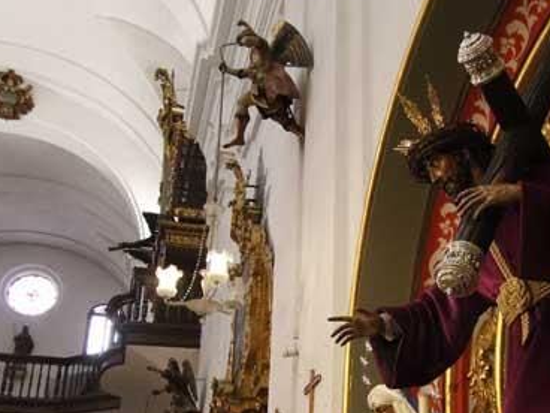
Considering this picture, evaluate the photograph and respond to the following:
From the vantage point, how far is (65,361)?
1519 centimetres

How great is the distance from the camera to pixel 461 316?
2030 mm

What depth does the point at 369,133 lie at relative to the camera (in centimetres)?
371

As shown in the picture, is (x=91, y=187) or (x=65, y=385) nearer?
(x=65, y=385)

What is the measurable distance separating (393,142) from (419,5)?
1.62ft

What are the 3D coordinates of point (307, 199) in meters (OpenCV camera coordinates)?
(0.18, -0.03, 4.79)

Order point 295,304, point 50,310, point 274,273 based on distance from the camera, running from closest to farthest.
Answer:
point 295,304
point 274,273
point 50,310

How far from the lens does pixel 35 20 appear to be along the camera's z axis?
14.6m

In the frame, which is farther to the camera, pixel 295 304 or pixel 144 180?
pixel 144 180

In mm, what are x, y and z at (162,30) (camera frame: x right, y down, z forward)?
(-1489, -2353, 12787)

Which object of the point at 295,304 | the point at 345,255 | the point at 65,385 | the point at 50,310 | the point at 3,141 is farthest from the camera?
the point at 50,310

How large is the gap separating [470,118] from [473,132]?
4.18 ft

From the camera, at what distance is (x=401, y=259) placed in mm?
3410

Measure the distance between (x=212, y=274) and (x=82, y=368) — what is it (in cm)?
924

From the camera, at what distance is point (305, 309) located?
4.43 m

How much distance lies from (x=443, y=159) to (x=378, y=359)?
0.47m

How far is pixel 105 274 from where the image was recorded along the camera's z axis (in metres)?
21.9

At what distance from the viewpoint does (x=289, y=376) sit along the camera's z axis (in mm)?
4547

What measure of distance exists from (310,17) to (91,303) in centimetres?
1727

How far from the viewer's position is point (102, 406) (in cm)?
1388

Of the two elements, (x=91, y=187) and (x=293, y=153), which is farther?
(x=91, y=187)

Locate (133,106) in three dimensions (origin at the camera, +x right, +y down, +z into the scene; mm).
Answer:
(-2183, -1536, 14819)

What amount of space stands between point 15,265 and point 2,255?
388 millimetres
